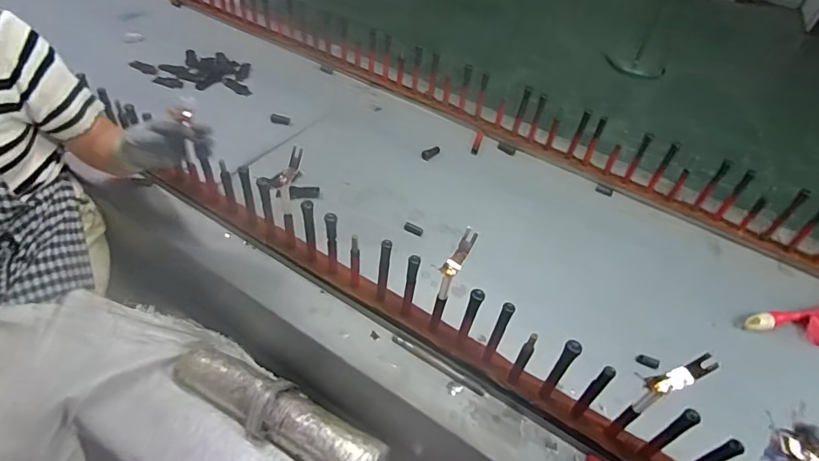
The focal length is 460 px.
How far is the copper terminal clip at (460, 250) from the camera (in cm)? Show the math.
Edges: (474, 232), (445, 275)
Physical span: about 7.6 cm
Span in the image = sqrt((474 - 445)^2 + (275 - 232)^2) = 52 px
Distance from the camera = focal length * physical span / span in the image = 460 * 7.6 / 52 = 67.2 cm
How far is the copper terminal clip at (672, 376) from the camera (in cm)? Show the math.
Edges: (643, 386), (719, 363)
Physical span: about 9.5 cm
Span in the image = sqrt((719 - 643)^2 + (386 - 363)^2) = 79 px
Distance from the camera = focal length * physical span / span in the image = 460 * 9.5 / 79 = 55.3 cm
